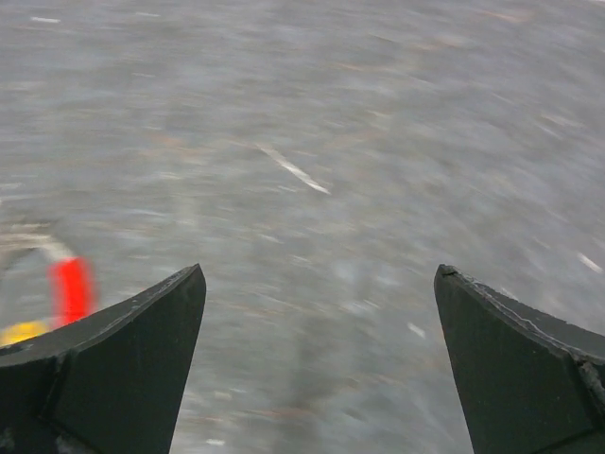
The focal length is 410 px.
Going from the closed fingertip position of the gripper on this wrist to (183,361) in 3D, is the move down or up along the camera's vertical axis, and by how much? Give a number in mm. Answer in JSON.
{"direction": "down", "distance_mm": 24}

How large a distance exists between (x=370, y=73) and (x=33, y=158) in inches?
11.59

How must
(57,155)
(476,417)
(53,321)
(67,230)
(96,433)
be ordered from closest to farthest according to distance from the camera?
(96,433) < (476,417) < (53,321) < (67,230) < (57,155)

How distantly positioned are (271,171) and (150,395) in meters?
0.233

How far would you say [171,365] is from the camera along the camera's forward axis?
0.117 m

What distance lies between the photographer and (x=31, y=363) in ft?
0.214

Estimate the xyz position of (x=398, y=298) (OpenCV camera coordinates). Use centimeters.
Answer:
(6.4, 4.7, 26.7)

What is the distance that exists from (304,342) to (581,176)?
26.9cm

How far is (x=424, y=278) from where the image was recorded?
275 mm

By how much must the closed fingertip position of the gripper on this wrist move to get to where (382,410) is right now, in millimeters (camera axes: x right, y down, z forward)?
(40, 88, 82)

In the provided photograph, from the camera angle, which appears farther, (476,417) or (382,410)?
(382,410)

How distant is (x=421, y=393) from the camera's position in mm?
236

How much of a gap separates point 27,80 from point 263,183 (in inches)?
9.33

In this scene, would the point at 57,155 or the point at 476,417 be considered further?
the point at 57,155

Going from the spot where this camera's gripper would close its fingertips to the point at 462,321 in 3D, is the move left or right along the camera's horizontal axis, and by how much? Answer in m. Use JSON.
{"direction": "right", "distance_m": 0.041}

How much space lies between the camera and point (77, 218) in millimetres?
294

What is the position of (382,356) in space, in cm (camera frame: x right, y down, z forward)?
(4.9, 7.9, 24.7)

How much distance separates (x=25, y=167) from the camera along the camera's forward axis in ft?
1.043

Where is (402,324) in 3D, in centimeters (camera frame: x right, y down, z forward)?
(6.4, 6.2, 25.8)

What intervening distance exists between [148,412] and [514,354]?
0.088 metres

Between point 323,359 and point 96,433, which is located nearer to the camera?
point 96,433

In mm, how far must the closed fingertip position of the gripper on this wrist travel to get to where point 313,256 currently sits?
133

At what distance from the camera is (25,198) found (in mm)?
303

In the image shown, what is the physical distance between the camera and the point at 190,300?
13.4 cm

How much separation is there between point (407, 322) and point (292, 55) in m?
0.278

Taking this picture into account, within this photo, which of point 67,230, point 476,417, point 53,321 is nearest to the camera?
point 476,417

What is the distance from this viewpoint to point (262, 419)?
0.227m
